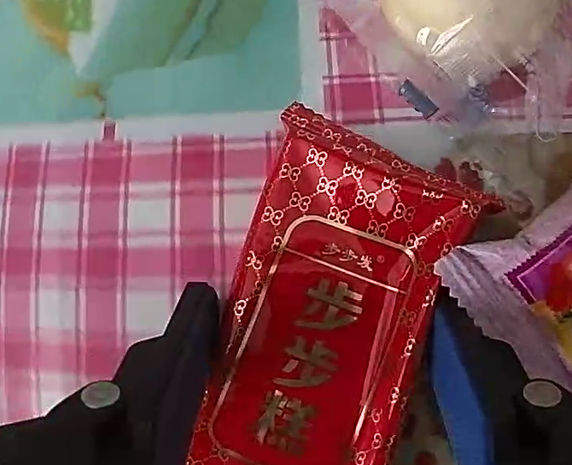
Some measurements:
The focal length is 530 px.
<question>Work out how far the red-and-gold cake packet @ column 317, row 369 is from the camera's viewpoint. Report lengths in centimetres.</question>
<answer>About 11.2 cm</answer>
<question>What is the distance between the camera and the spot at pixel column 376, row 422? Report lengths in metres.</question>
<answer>About 0.108 m</answer>
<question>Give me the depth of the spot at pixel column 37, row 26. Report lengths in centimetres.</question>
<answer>About 14.4 cm</answer>
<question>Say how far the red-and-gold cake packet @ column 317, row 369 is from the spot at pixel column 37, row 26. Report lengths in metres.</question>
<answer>About 0.131 m</answer>
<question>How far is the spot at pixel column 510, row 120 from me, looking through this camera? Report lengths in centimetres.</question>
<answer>About 13.2 cm</answer>
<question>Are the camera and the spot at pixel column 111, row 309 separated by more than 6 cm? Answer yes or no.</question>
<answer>Yes</answer>
